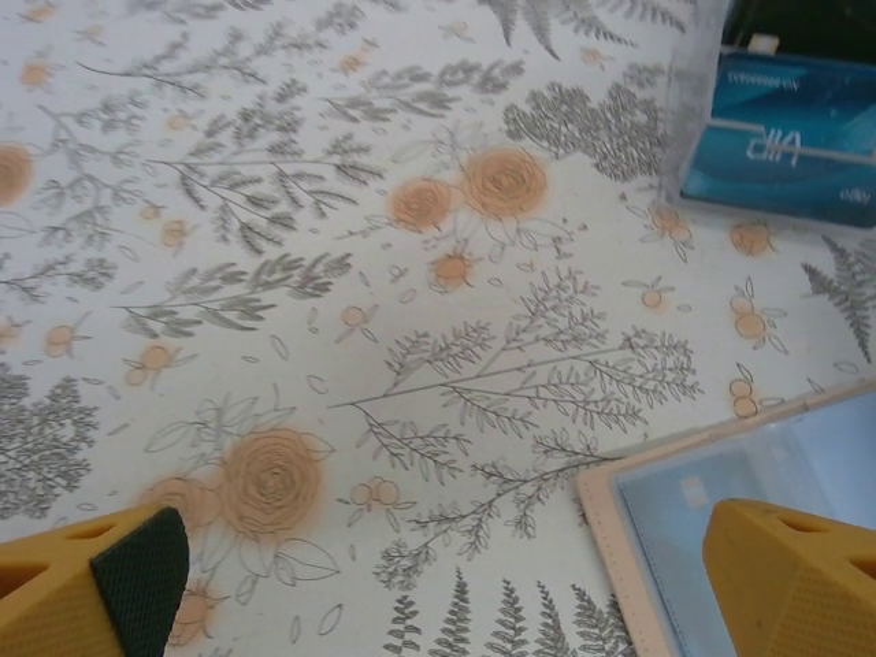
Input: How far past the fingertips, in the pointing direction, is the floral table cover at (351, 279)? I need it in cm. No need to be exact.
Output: The floral table cover at (351, 279): 16 centimeters.
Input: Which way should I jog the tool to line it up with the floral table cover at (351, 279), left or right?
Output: Looks like left.
